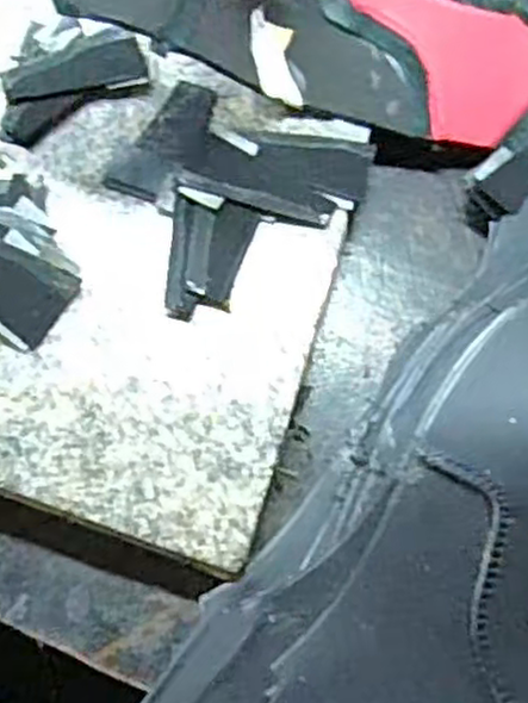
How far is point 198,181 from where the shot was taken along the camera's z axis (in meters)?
0.363

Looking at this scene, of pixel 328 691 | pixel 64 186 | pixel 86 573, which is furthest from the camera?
pixel 64 186

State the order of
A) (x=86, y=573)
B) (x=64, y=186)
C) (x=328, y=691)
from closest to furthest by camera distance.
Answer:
1. (x=328, y=691)
2. (x=86, y=573)
3. (x=64, y=186)

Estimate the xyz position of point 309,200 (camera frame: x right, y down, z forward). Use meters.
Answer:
(0.020, -0.066, 0.365)

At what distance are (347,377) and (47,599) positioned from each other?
146mm

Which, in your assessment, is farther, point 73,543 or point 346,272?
point 346,272

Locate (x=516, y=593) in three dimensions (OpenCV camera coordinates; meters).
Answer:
(0.072, 0.069, 0.253)

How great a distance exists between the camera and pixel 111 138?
1.229 ft

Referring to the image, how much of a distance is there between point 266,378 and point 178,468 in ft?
0.161

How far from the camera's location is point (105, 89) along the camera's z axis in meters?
0.384

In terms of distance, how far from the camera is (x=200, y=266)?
13.74 inches

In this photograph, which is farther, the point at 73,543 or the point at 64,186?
the point at 64,186

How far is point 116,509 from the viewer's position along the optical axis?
31.6 centimetres

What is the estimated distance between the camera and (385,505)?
0.266 metres

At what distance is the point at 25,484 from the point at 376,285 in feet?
0.558

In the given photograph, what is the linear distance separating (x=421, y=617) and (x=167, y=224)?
0.185 meters

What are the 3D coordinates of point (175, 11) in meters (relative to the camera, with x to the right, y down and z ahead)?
(-0.035, -0.134, 0.323)

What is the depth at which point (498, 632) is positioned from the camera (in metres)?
0.255

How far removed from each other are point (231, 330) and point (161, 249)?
4.6cm

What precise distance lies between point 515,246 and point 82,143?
193 millimetres

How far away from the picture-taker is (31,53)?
0.385 metres

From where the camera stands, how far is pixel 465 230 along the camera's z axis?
1.272 feet

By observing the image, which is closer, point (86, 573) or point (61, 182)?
point (86, 573)
